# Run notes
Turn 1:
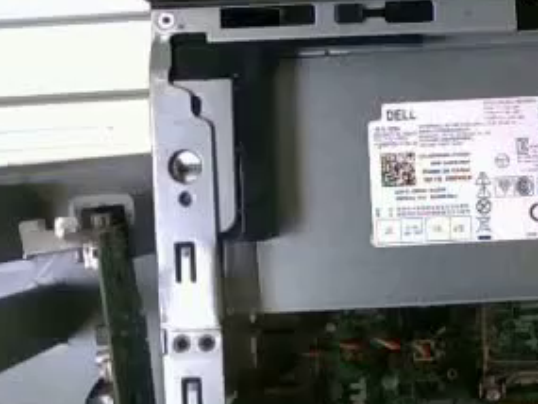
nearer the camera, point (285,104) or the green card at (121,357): Point (285,104)
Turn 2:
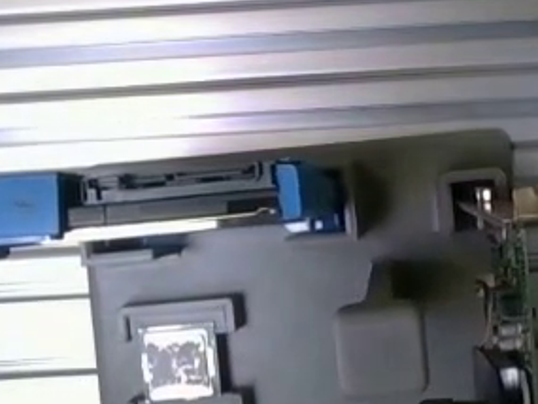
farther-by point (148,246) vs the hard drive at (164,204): 0.12 meters
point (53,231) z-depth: 0.23 meters
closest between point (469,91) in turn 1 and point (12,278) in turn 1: Point (469,91) in turn 1
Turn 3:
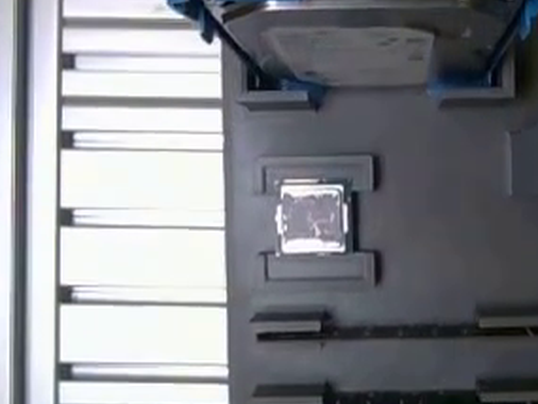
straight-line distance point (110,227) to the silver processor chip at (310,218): 0.11 meters
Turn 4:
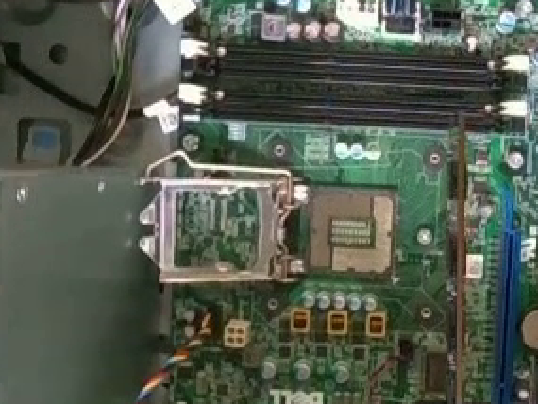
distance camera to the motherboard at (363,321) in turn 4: 0.36 meters
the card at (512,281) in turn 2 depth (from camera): 0.30 meters
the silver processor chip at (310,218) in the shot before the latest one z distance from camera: 0.36 meters
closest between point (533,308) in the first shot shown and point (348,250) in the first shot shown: Point (348,250) in the first shot shown
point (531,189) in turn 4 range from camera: 0.34 meters
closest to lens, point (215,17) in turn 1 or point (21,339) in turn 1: Point (215,17) in turn 1
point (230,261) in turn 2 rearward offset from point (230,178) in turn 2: 0.15 meters
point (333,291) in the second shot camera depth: 0.37 meters
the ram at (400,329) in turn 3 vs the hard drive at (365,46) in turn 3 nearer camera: The hard drive
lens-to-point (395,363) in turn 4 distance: 0.36 meters
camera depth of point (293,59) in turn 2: 0.38 meters
